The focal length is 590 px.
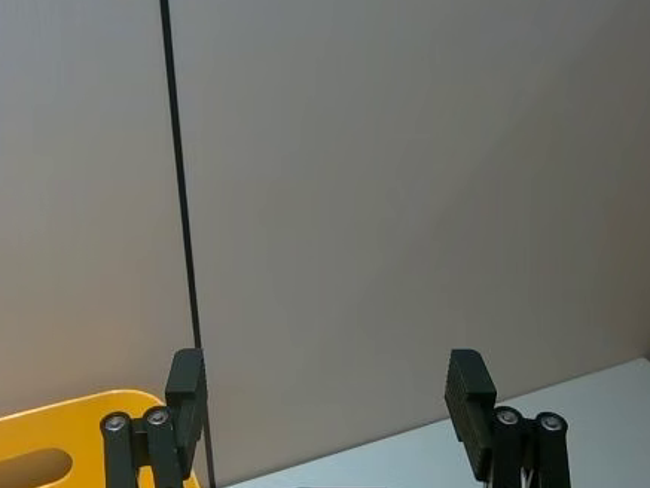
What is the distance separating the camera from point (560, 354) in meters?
0.522

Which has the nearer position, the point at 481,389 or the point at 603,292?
the point at 481,389

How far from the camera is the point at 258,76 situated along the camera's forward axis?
0.292 m

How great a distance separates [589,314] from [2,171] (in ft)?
1.503

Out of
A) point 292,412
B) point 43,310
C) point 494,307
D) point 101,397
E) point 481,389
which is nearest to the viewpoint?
point 481,389

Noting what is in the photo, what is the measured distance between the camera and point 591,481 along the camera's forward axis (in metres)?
0.459

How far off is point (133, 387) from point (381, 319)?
17.2cm

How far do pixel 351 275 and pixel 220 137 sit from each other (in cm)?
13.1

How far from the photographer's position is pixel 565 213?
432 millimetres

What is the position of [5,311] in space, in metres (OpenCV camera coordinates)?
(-0.169, 0.036, 0.298)

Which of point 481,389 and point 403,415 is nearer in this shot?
point 481,389

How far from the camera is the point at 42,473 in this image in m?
0.352

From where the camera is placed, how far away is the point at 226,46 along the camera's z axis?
0.917ft

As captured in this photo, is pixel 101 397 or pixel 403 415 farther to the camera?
pixel 403 415

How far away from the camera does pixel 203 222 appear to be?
32.0 cm

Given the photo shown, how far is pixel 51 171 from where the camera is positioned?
0.898 ft

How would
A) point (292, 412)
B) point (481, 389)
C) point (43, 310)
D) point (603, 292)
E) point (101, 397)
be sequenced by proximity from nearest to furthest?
point (481, 389) < point (43, 310) < point (101, 397) < point (292, 412) < point (603, 292)

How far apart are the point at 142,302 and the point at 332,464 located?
0.217 m

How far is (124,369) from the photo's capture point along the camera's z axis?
345mm

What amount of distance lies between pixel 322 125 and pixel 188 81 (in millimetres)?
77

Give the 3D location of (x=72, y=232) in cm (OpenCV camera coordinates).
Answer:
(-13.0, -0.6, 29.2)

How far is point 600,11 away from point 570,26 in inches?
0.84

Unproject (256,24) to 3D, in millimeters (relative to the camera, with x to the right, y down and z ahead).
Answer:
(-33, -105, 280)
